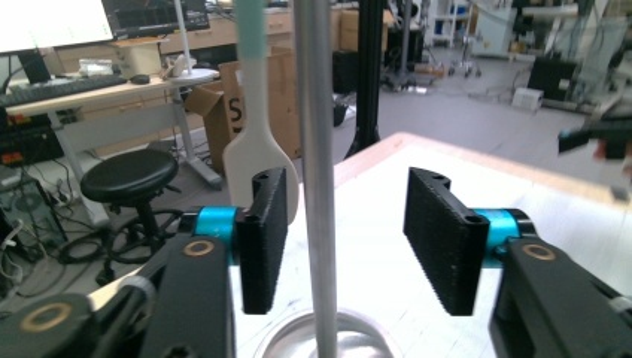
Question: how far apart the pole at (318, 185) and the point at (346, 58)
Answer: ~3.09 m

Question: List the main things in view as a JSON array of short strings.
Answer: ["black gripper fingers", "spatula", "metal pole", "round metal base", "white tabletop", "black stool", "cardboard box", "desk", "monitor", "keyboard", "cables"]

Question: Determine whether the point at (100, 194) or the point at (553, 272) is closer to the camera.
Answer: the point at (553, 272)

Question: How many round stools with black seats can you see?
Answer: I can see one round stool with a black seat.

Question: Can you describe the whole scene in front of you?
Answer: My two black gripper fingers, with bright blue-green bands, are open over a white tabletop, with an upright metal pole and a pale spatula near the left finger. Behind the table is a cluttered lab or workshop with a grey floor, a desk with a monitor, a black stool and a cardboard box. More equipment and furniture are blurred in the distance.

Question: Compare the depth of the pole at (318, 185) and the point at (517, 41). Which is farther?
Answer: the point at (517, 41)

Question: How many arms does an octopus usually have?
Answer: An octopus usually has eight arms.

